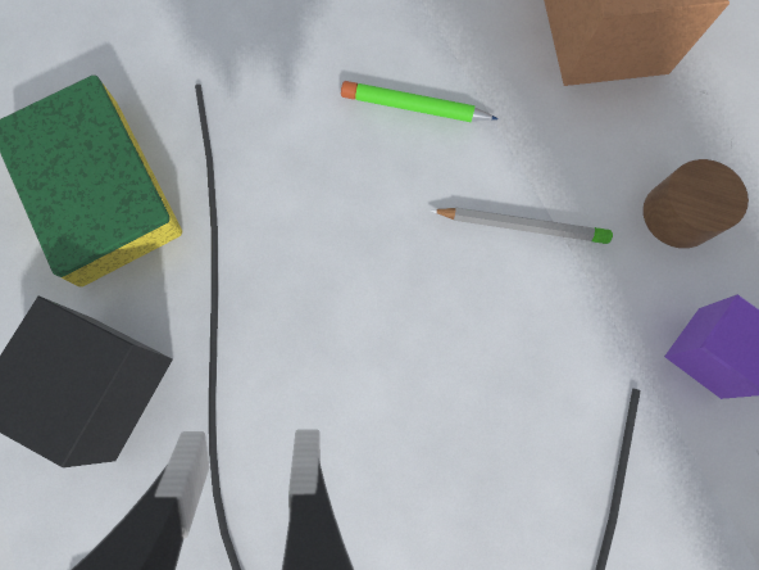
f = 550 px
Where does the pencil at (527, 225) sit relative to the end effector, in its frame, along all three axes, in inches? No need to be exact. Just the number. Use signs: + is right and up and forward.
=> (5, 1, 7)
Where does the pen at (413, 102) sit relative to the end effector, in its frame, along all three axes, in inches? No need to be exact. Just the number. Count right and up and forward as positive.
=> (3, 3, 9)
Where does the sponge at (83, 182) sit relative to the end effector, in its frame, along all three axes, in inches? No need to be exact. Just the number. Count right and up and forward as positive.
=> (-5, 2, 7)
